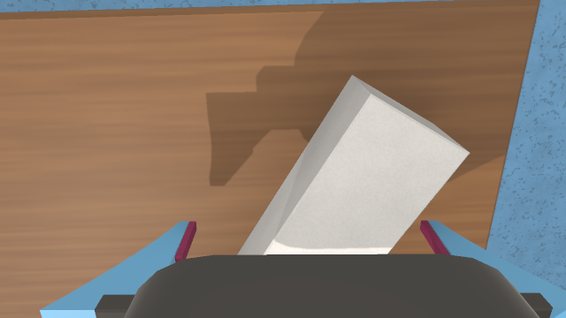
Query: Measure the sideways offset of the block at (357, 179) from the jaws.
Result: Right by 1.4 centimeters
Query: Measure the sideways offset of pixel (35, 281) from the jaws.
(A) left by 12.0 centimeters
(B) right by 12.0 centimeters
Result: (A) left by 12.0 centimeters
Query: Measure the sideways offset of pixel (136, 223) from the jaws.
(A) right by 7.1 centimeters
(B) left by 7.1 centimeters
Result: (B) left by 7.1 centimeters
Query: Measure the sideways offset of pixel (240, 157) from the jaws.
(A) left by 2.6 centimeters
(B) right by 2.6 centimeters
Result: (A) left by 2.6 centimeters
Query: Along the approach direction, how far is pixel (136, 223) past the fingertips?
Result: 1.6 centimeters
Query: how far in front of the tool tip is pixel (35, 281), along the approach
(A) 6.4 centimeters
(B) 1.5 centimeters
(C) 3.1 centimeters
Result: (B) 1.5 centimeters
